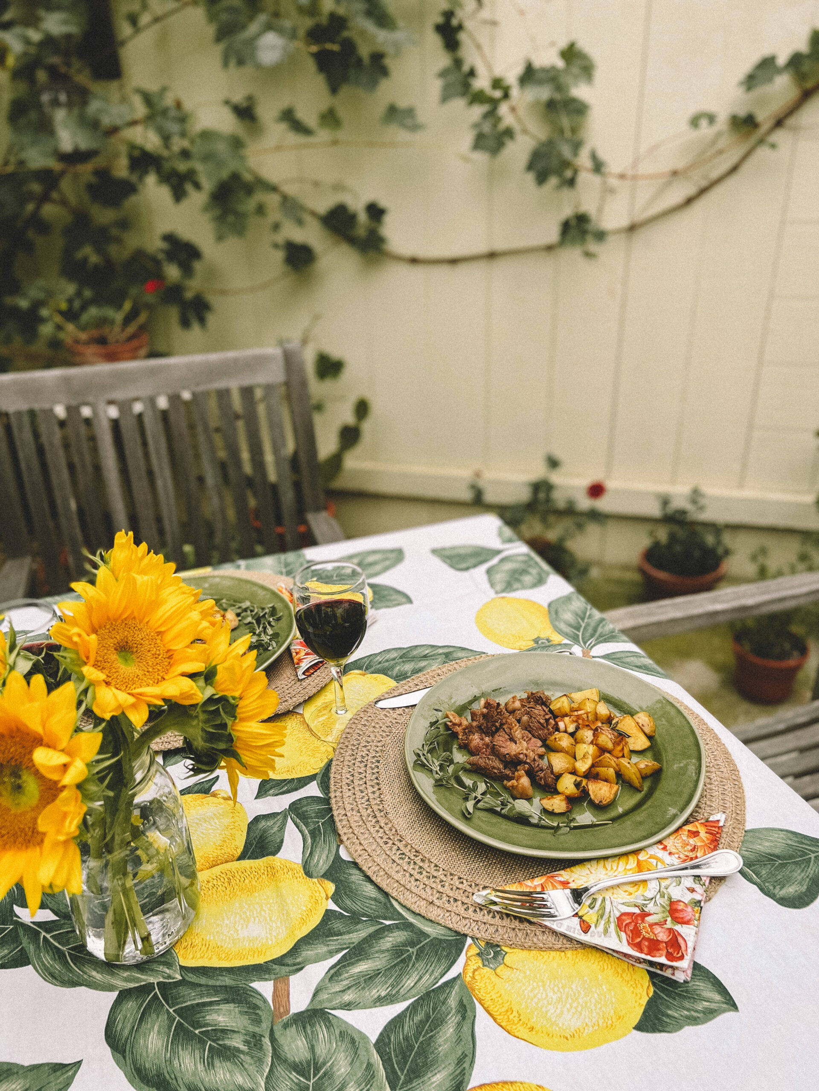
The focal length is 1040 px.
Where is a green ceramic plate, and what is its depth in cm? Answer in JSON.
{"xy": [629, 802], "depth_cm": 87.7}
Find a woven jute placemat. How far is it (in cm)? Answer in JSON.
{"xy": [448, 852], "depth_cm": 85.6}
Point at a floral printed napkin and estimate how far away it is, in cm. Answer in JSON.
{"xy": [642, 901], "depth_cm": 79.2}
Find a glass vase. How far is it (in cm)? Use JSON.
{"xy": [135, 870], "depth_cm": 77.5}
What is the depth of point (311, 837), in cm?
89.3
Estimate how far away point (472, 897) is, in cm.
81.5
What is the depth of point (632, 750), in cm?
93.0
